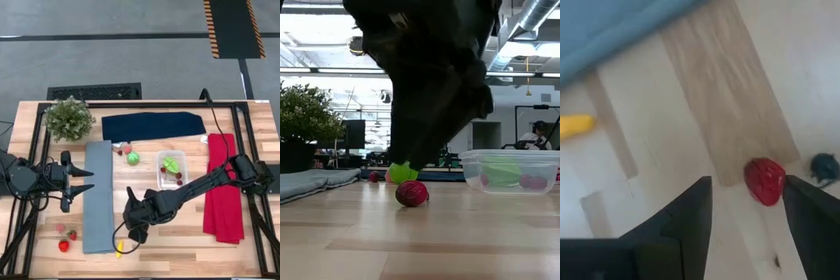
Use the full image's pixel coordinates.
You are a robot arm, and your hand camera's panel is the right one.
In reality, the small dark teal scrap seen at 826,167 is 1.6 centimeters wide.
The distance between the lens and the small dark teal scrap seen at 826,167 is 13.3 centimeters.
